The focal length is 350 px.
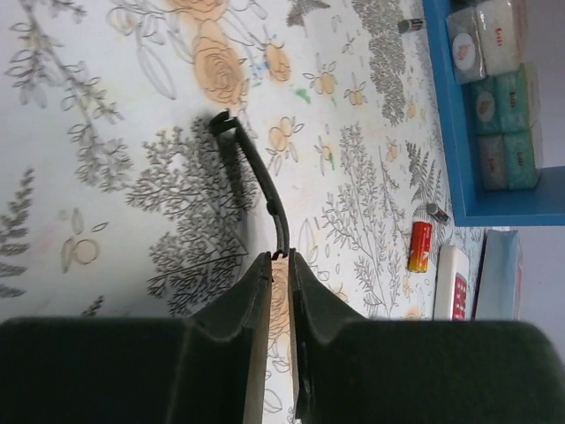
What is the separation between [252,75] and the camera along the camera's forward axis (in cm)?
16.1

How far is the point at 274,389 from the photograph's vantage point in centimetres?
16.6

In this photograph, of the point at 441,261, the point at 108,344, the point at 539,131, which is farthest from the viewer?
the point at 539,131

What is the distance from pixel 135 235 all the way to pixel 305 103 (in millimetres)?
117

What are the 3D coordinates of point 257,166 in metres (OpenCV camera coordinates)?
(-0.011, -0.021, 0.148)

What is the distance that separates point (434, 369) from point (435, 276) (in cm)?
33.5

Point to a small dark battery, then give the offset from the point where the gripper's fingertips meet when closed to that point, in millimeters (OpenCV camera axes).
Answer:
[436, 212], offset (144, -22, 172)

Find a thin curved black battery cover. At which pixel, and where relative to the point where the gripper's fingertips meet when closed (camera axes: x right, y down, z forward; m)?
(262, 175), offset (-0.007, -0.036, 0.000)

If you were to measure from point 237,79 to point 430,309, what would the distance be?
0.274 meters

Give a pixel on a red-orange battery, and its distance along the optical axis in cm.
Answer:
(422, 246), 28.7 cm

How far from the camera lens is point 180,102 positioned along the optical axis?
0.133 metres

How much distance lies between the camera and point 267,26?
0.170 meters

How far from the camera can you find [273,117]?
0.561ft

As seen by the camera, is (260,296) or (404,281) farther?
(404,281)

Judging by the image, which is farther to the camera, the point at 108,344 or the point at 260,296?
the point at 260,296

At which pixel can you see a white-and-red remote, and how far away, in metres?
(457, 296), 0.328 metres

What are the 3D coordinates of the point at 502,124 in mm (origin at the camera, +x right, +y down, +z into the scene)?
(251, -105, 392)

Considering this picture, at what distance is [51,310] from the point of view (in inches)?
3.90

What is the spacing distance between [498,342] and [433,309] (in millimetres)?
329

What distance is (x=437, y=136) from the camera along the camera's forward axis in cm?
35.2

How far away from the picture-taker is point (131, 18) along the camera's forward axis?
0.119 m
